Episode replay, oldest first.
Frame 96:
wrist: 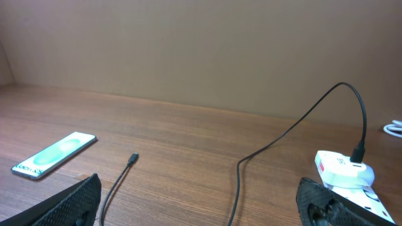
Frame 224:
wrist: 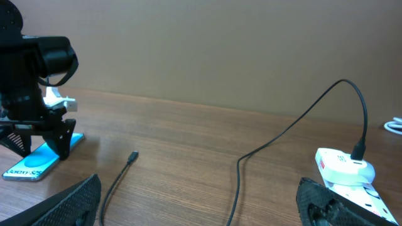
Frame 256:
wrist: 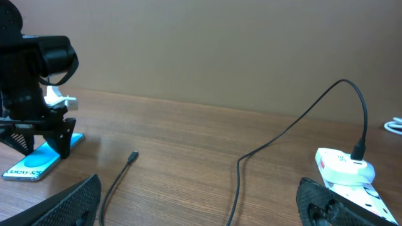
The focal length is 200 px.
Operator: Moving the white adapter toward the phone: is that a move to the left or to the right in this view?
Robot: Left
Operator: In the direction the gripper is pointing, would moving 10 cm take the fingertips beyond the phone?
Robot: No
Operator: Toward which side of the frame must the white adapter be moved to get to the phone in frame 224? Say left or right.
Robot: Left
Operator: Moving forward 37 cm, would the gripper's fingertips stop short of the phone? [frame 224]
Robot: No
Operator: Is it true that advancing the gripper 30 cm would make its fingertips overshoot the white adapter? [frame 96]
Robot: Yes
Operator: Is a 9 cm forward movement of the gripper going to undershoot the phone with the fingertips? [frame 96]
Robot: Yes
